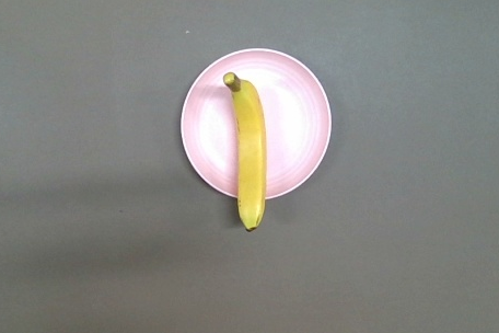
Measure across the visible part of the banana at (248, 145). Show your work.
True size ≈ 18.0 cm
Edges: (241, 79), (258, 224)
Apparent size = sqrt((258 - 241)^2 + (224 - 79)^2) = 146 px
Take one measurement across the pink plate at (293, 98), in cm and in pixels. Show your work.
True size ≈ 19.8 cm
Edges: (181, 123), (331, 123)
Apparent size = 331 - 181 = 150 px
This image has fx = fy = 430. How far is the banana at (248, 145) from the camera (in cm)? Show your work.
Distance = focal length * true size / apparent size = 430 * 18.0 / 146 = 53.0 cm
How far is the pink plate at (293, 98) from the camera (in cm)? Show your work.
Distance = focal length * true size / apparent size = 430 * 19.8 / 150 = 56.8 cm
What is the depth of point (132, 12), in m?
0.554
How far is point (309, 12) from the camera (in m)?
0.550
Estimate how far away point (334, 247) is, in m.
0.603
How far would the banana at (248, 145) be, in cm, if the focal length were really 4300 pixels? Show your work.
Distance = focal length * true size / apparent size = 4300 * 18.0 / 146 = 530.1 cm
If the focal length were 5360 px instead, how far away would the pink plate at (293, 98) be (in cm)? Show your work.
Distance = focal length * true size / apparent size = 5360 * 19.8 / 150 = 707.5 cm
